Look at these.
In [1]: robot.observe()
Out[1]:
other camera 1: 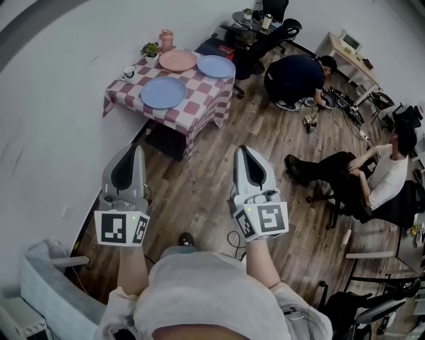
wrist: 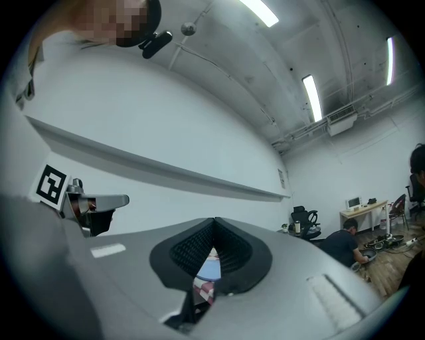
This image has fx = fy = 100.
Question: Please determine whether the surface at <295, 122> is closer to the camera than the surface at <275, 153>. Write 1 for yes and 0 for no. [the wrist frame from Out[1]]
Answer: 1

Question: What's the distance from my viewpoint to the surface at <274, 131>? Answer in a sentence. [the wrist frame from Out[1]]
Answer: The camera is separated from the surface at <274, 131> by 2.4 metres.

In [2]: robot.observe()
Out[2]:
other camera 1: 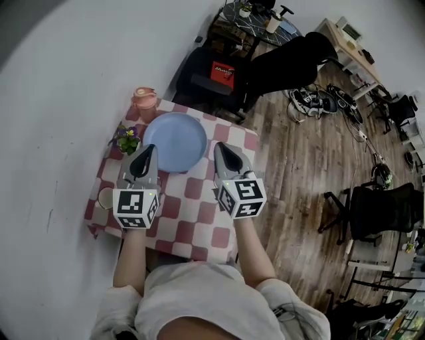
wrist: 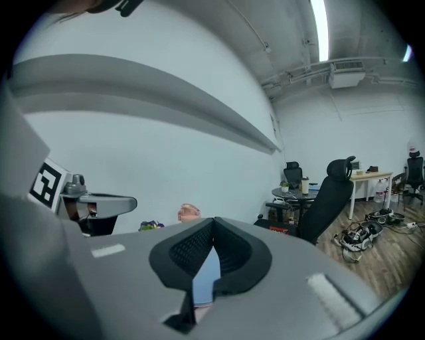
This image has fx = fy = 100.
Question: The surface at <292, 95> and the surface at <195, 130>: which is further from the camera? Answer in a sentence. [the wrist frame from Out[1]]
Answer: Between the surface at <292, 95> and the surface at <195, 130>, the more distant from the lens is the surface at <292, 95>.

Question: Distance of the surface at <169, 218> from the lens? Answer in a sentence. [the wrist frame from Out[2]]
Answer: The surface at <169, 218> has a depth from the camera of 0.4 metres.

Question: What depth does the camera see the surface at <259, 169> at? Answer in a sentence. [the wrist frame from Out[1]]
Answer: The surface at <259, 169> has a depth from the camera of 1.7 metres.

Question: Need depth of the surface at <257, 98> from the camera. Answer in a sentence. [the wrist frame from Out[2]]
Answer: The distance from the camera to the surface at <257, 98> comes out to 1.3 metres.

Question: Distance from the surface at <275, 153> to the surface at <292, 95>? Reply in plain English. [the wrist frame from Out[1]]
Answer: Straight-line distance, the surface at <292, 95> to the surface at <275, 153>: 1.7 metres.

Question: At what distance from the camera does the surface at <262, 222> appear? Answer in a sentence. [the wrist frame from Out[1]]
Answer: From where the picture was taken, the surface at <262, 222> is about 1.5 metres away.

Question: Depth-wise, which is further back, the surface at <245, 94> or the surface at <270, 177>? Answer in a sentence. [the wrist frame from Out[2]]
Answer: Ranking the surface at <245, 94> and the surface at <270, 177> by depth, the farther comes out as the surface at <270, 177>.

